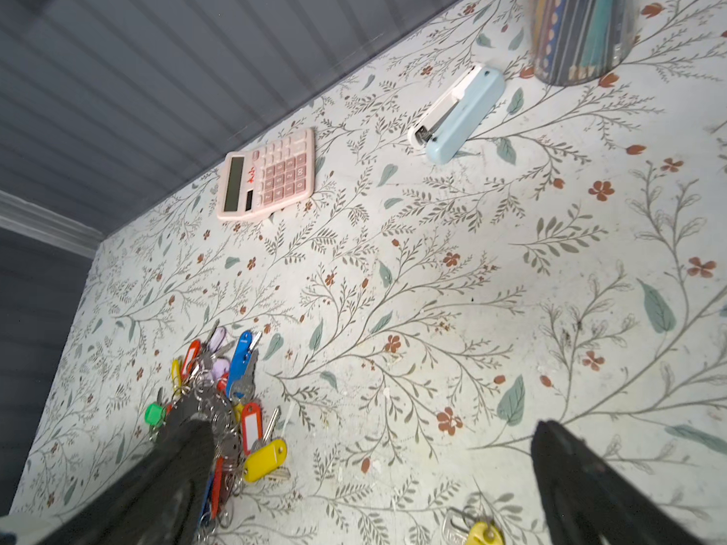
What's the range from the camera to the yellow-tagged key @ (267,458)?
approximately 31.1 cm
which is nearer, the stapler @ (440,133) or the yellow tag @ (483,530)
the yellow tag
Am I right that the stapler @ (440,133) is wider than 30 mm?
yes
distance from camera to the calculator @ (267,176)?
approximately 46.9 cm
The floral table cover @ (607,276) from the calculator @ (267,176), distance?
approximately 41.0 cm
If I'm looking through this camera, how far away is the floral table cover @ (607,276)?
approximately 23.7 cm
